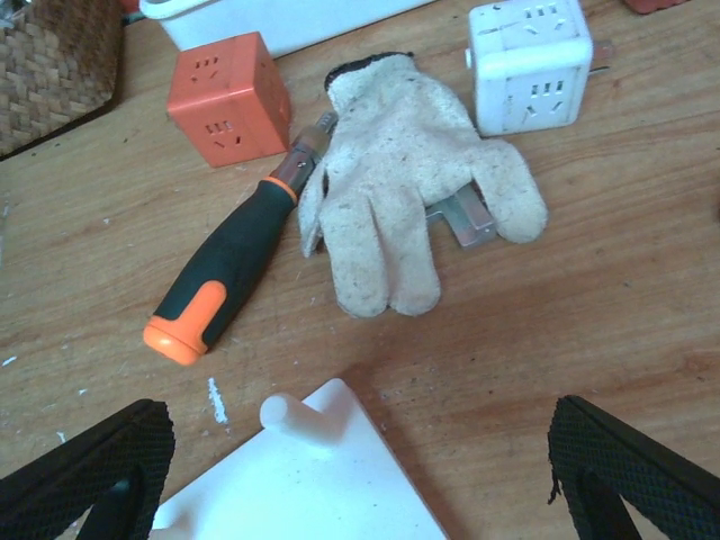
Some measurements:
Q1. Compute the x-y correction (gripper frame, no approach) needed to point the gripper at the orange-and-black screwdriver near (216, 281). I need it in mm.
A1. left by 77 / down by 38

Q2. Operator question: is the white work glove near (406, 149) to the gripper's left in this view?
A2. No.

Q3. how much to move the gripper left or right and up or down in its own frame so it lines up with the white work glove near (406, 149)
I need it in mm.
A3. right by 22 / up by 25

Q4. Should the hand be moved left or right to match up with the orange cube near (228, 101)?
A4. left

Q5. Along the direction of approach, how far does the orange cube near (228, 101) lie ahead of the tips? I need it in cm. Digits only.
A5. 21.1

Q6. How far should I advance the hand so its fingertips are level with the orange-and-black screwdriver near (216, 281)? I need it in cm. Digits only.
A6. 13.0

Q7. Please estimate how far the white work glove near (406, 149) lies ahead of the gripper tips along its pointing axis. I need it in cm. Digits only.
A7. 15.9

